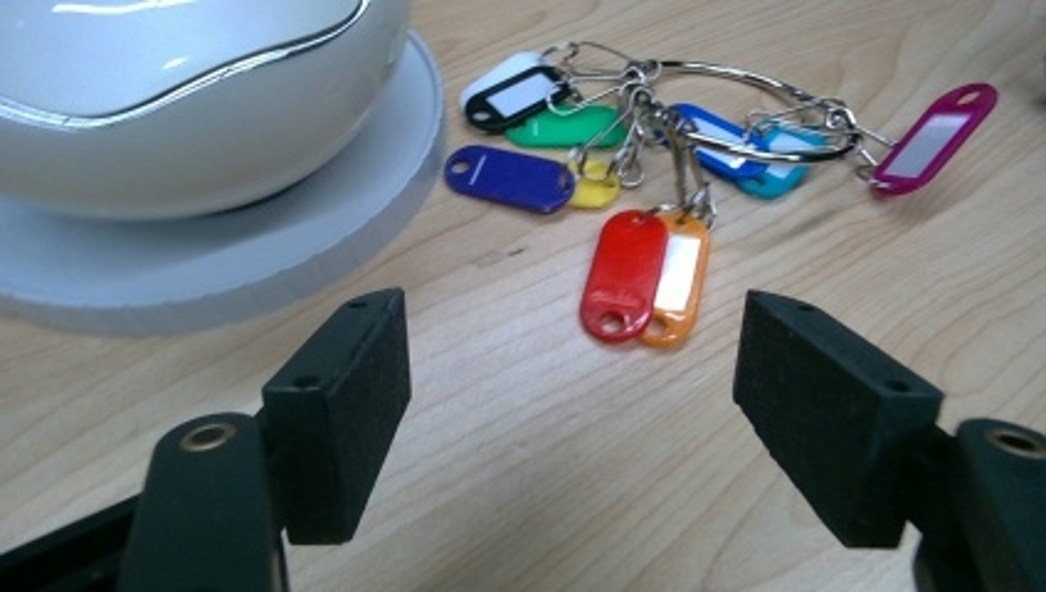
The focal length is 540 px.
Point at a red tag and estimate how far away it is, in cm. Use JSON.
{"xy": [632, 240], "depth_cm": 17.1}
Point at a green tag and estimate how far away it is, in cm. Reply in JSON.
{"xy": [551, 129], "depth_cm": 20.5}
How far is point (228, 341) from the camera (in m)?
0.153
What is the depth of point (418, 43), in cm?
21.0
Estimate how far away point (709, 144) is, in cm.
19.0
